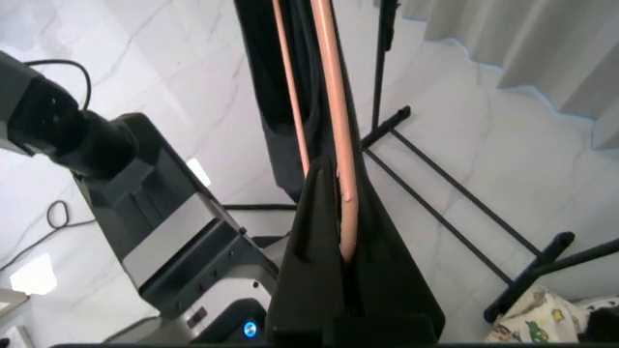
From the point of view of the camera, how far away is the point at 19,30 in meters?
2.097

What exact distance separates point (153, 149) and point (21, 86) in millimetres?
175

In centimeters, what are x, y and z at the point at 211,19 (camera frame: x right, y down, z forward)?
(-54.1, -87.3, 176.9)

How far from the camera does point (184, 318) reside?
0.391 m

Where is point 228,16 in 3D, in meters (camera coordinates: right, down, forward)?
(-0.438, -0.880, 1.751)

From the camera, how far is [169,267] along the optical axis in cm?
41.1

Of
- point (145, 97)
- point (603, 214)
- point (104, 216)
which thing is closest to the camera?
point (104, 216)

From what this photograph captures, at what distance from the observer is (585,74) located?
1.062 metres

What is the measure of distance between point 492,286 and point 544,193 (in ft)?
1.315

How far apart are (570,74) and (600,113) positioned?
0.186m

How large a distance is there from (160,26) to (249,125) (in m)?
0.973

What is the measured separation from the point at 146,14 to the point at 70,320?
1.704 metres

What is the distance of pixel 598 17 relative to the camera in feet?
3.194

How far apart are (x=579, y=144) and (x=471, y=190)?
45.5 cm

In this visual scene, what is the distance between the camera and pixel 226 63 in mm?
1606

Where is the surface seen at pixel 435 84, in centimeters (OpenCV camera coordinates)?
(56.7, -39.5, 138.1)

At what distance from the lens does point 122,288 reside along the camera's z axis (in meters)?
1.133

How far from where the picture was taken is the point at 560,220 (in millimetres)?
1059

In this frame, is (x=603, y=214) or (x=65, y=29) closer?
(x=603, y=214)

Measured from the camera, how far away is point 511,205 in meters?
1.105

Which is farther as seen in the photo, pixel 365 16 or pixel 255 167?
pixel 365 16

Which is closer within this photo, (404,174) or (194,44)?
(404,174)

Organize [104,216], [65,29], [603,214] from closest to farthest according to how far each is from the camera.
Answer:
[104,216]
[603,214]
[65,29]
